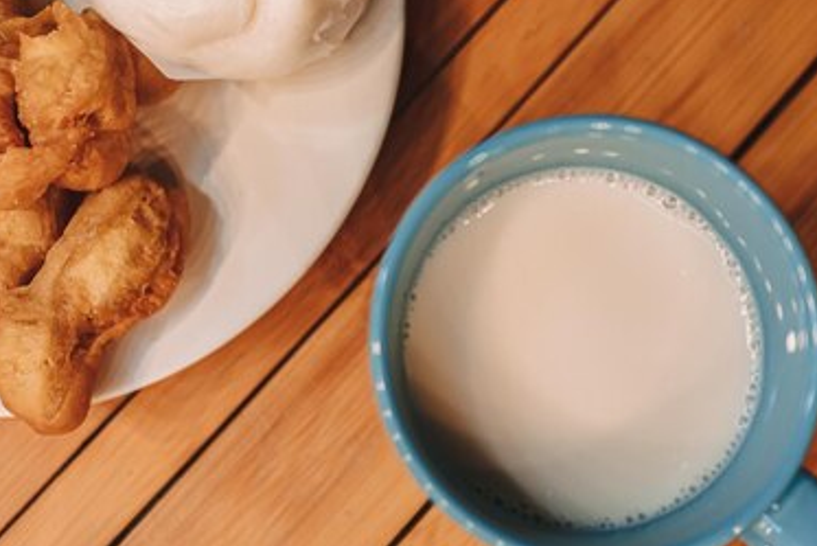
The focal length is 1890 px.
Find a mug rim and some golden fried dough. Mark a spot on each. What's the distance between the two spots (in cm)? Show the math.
Mug rim: pixel (443, 483), depth ≈ 37.3 cm
Golden fried dough: pixel (86, 301), depth ≈ 42.0 cm
Offset across the image ≈ 8.5 cm
Depth offset = 42.0 − 37.3 = 4.7 cm
Total distance = √(offset across the image² + depth offset²) = √(8.5² + 4.7²) = 9.7 cm
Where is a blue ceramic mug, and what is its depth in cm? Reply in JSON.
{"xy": [769, 437], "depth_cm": 38.1}
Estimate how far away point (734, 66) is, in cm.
45.4
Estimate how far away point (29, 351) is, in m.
0.413
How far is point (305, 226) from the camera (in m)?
0.424
